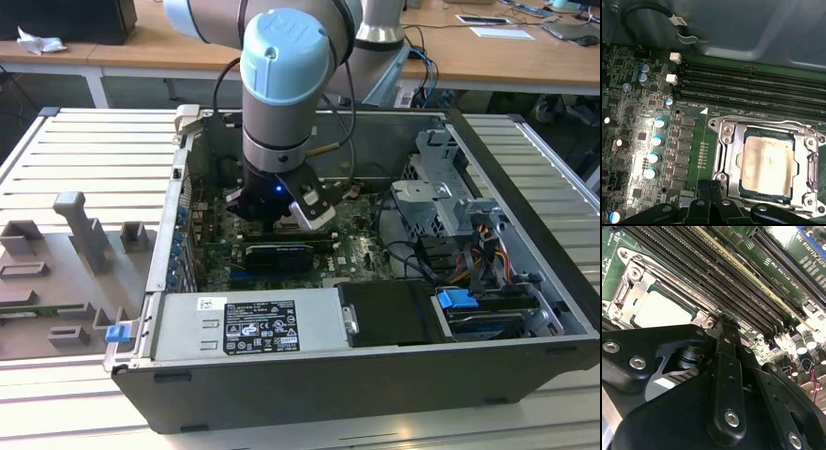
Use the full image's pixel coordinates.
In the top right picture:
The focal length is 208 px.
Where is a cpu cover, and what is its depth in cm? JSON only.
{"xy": [813, 165], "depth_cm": 16.5}
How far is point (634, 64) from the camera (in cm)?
19.2
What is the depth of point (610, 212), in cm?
16.3
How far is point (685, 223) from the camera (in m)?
0.087
